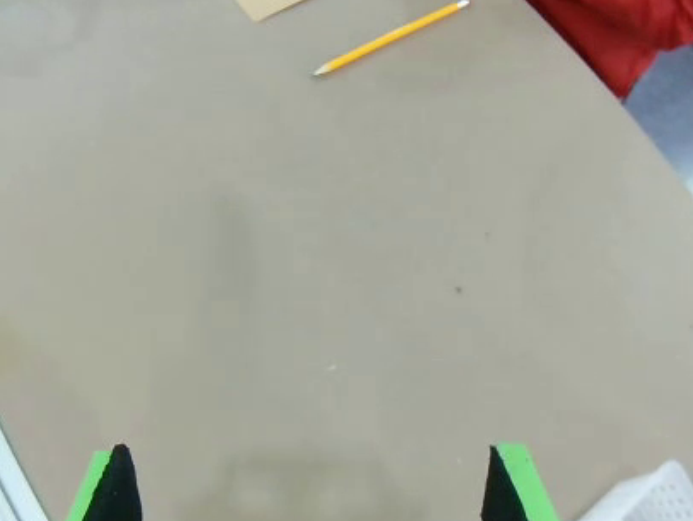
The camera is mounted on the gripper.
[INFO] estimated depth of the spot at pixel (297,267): 18.1 inches.
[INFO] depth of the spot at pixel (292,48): 20.8 inches.
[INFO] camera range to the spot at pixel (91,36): 20.4 inches.
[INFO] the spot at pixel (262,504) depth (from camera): 15.7 inches.
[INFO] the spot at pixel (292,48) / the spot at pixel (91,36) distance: 7.5 inches.
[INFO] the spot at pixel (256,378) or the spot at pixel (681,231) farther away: The spot at pixel (681,231).
